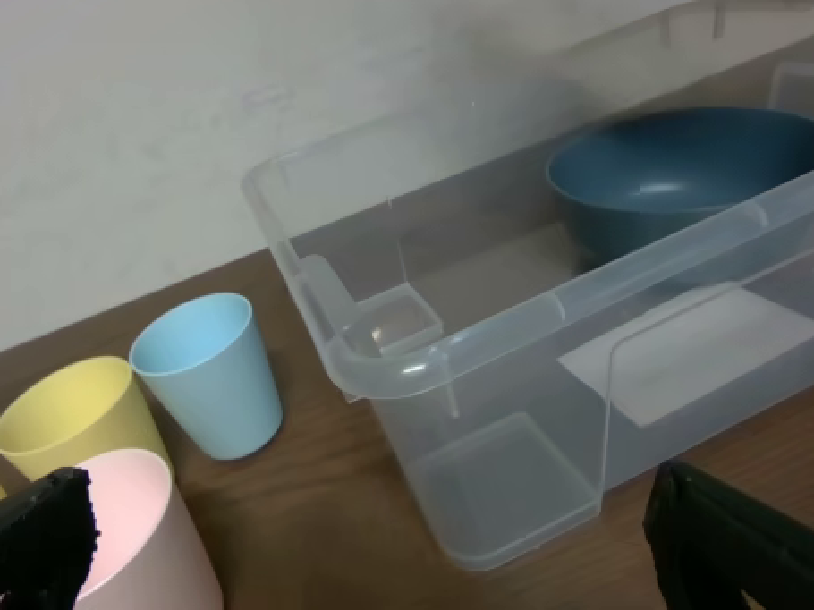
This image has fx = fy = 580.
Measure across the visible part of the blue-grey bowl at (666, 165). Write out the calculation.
Actual span ≈ 16.6 cm
Opposite edges: (562, 214), (787, 112)
Span in pixels = √((787 - 562)² + (214 - 112)²) = 247 px
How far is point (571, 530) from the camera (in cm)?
26.4
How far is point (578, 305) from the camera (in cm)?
18.6
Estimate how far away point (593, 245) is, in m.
0.374
